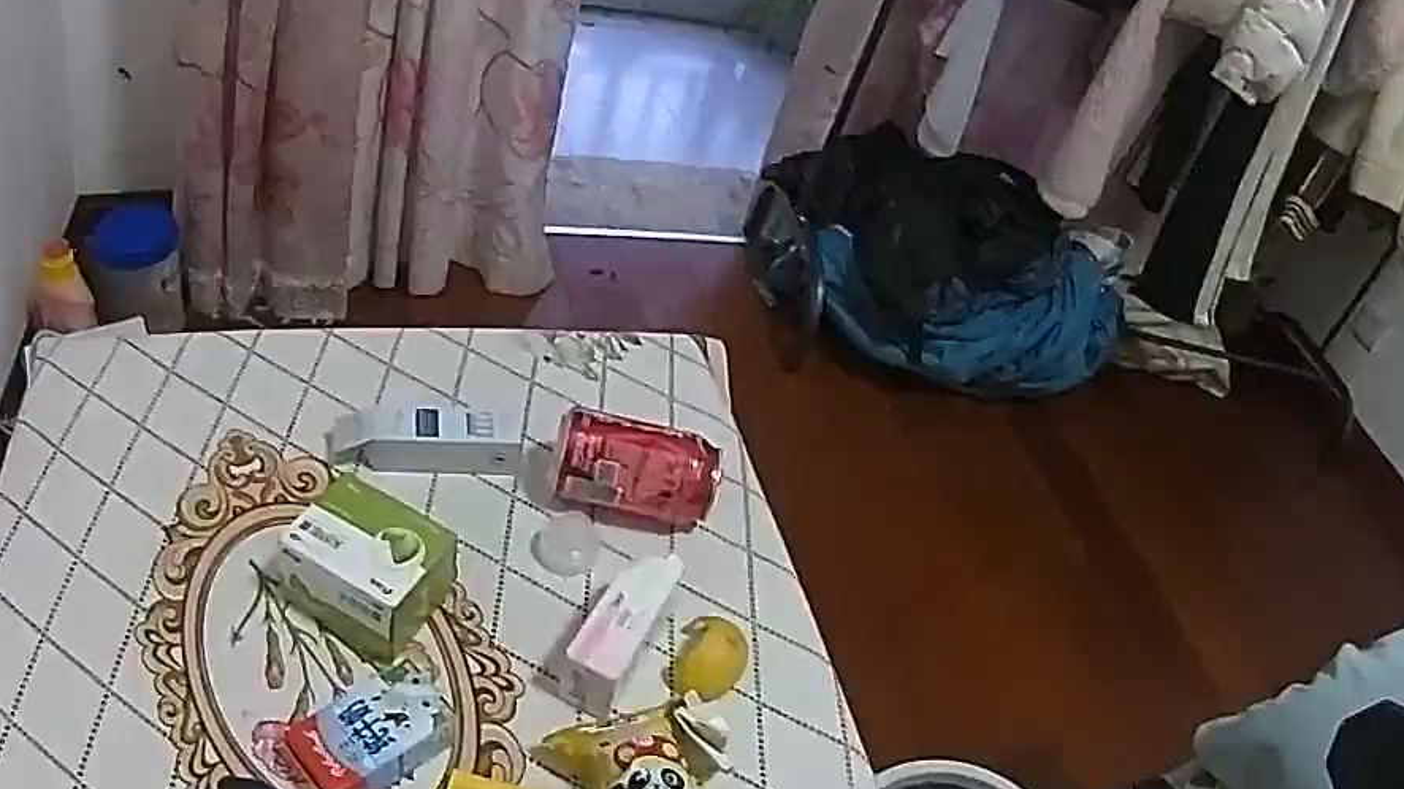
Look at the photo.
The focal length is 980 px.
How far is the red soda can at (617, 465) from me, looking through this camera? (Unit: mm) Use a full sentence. The red soda can at (617, 465) has a depth from the camera of 632 mm.
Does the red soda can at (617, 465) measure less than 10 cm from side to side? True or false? true
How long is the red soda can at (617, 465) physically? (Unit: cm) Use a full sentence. In real life, the red soda can at (617, 465) is about 10.7 cm long.
